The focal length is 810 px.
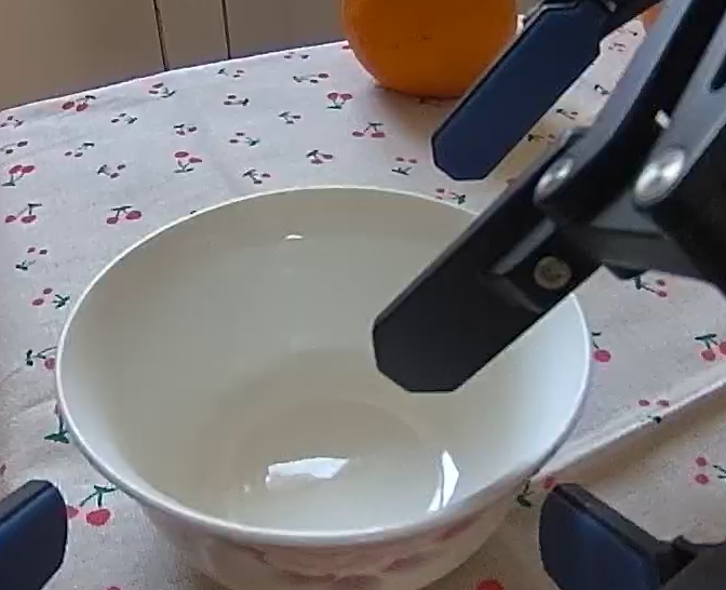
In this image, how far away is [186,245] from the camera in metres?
0.195

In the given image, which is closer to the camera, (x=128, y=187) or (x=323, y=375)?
(x=323, y=375)

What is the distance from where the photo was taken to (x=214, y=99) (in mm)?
371

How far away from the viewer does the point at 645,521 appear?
189 mm

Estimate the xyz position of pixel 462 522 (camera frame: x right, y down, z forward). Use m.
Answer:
(0.017, 0.038, 0.131)

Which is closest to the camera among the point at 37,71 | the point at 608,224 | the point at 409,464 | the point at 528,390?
the point at 608,224

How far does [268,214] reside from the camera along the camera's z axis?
203mm

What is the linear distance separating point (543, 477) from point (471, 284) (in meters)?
0.098

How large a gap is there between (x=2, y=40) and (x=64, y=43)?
0.077 meters

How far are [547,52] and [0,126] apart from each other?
0.281 m

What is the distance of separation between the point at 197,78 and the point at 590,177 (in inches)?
12.95

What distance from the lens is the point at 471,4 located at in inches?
13.26

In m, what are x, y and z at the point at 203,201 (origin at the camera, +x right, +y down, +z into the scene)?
(-0.060, -0.036, 0.301)

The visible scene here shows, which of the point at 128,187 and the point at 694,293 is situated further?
the point at 128,187

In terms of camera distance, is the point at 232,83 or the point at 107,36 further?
the point at 107,36

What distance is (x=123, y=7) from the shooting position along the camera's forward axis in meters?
0.903

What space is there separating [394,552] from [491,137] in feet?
0.386

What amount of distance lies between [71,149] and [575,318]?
0.839 feet

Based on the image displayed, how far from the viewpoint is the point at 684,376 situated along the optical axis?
228 millimetres

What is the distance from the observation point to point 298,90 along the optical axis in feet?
1.251

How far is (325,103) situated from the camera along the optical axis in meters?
0.370

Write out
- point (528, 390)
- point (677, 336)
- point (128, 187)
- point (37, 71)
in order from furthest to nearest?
point (37, 71) → point (128, 187) → point (677, 336) → point (528, 390)

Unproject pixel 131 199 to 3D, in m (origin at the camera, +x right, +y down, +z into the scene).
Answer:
(-0.090, -0.038, 0.305)
